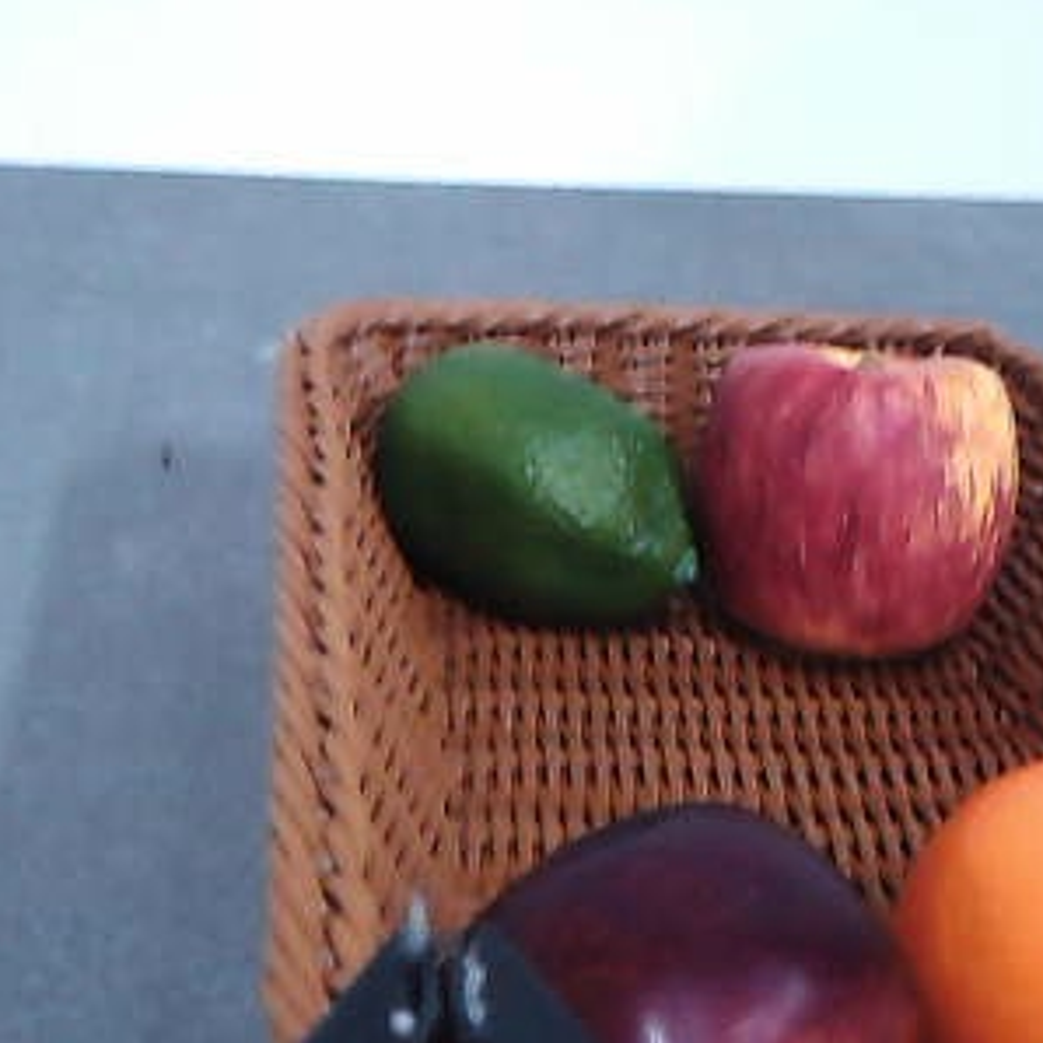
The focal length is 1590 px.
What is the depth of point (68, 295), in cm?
57.1
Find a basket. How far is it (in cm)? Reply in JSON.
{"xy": [449, 740], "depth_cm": 33.9}
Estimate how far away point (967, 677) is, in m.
0.38
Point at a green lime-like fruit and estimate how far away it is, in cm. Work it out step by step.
Location: (533, 495)
Edge pixels: (386, 419), (696, 574)
Span in the image = √((696 - 386)² + (574 - 419)²) = 347 px
Actual span ≈ 8.0 cm
Depth = focal length × actual span / span in the image = 1590 × 8.0 / 347 = 36.7 cm
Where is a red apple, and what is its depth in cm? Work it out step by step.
Location: (852, 474)
Edge pixels: (699, 490), (1013, 513)
Span in the image = √((1013 - 699)² + (513 - 490)²) = 315 px
Actual span ≈ 6.8 cm
Depth = focal length × actual span / span in the image = 1590 × 6.8 / 315 = 34.3 cm
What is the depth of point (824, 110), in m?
0.71
